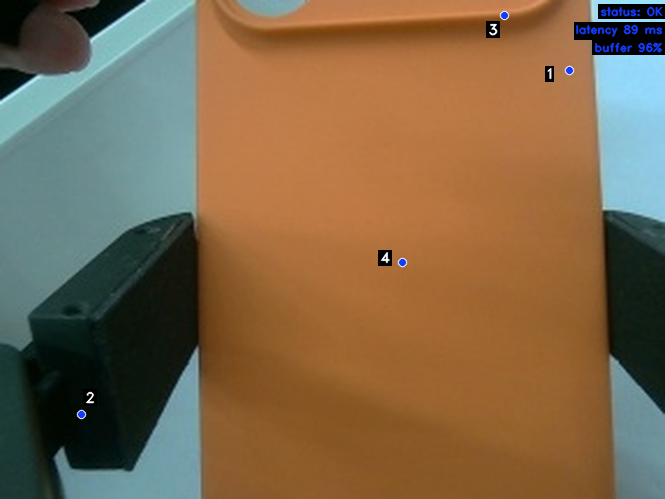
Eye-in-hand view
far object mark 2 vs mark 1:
mark 1
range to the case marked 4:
8.8 cm
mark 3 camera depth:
9.2 cm
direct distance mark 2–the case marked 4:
5.4 cm
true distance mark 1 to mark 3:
1.6 cm
